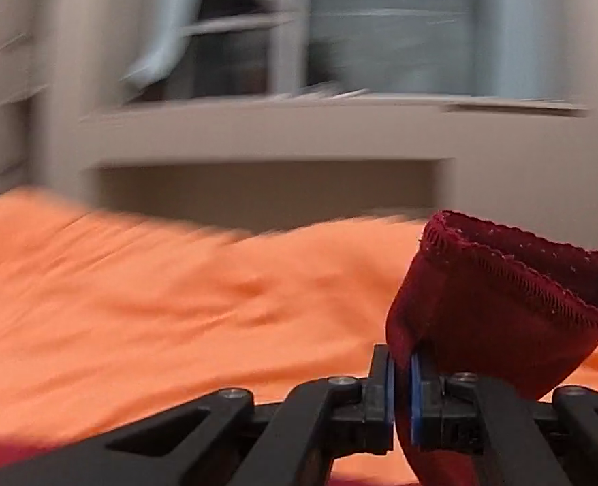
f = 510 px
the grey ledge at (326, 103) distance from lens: 165 centimeters.
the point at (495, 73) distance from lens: 192 centimeters.
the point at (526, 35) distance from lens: 185 centimeters.
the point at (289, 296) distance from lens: 74 centimeters.
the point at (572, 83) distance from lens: 151 centimeters.
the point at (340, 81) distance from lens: 250 centimeters.
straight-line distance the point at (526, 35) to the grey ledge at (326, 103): 97 centimeters.
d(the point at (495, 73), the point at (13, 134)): 221 centimeters.
